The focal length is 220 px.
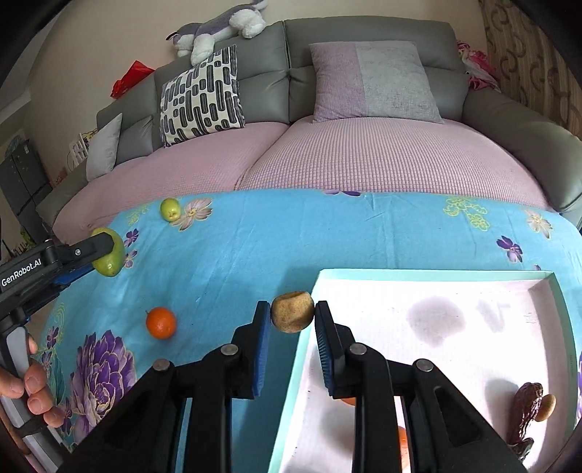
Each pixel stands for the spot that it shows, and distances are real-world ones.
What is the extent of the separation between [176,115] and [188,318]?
82.7 cm

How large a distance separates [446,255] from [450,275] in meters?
0.054

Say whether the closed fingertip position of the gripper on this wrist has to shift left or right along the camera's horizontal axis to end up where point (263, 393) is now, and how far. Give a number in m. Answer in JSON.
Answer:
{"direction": "left", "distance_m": 0.022}

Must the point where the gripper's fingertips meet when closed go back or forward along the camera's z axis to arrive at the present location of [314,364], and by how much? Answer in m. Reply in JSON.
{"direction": "forward", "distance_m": 0.034}

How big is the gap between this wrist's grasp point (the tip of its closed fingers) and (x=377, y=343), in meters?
0.089

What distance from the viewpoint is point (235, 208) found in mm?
334

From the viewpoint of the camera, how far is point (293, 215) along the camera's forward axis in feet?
0.976

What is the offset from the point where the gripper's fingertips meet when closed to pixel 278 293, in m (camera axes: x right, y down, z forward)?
(-0.013, 0.007, 0.092)

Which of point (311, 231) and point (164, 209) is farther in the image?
point (164, 209)

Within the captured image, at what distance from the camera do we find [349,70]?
50.3 cm

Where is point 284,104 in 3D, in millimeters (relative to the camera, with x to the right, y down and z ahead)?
(-19, -586, 761)

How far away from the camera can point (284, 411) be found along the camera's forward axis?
118 millimetres

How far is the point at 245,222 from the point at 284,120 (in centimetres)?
69.6

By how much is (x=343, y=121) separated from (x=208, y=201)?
444 mm

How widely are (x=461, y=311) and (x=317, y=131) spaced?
1.713 feet

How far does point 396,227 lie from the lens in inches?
9.72

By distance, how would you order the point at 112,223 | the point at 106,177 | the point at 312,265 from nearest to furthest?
1. the point at 312,265
2. the point at 112,223
3. the point at 106,177

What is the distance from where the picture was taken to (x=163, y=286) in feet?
0.833

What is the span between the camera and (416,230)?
0.780ft

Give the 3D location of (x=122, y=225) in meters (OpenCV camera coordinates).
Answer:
(-0.363, -0.054, 0.385)

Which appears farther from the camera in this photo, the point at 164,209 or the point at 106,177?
the point at 106,177

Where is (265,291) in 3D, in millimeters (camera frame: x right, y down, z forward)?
(-25, 42, 225)

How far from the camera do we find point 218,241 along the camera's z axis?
0.954 ft

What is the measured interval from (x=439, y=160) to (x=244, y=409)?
48.5cm

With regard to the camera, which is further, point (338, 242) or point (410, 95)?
point (410, 95)

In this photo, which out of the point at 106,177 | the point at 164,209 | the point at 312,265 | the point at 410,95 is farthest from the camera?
the point at 106,177

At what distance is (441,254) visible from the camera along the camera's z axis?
20.7cm
